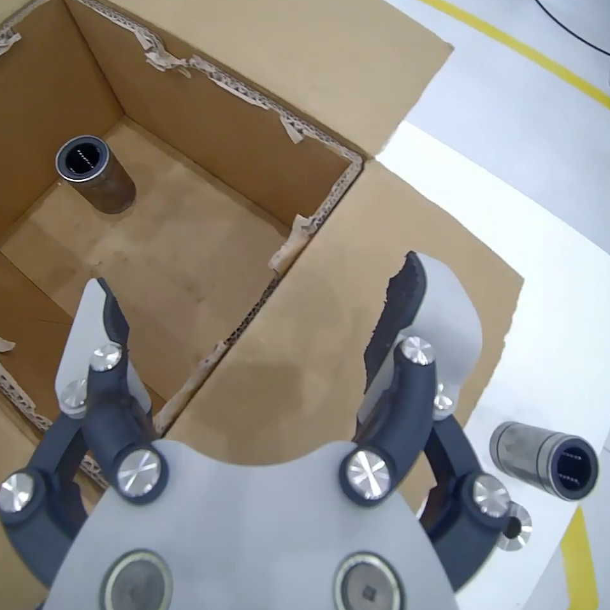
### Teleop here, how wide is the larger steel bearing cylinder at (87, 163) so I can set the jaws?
4.7 cm

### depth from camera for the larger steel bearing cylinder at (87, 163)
30.2 cm

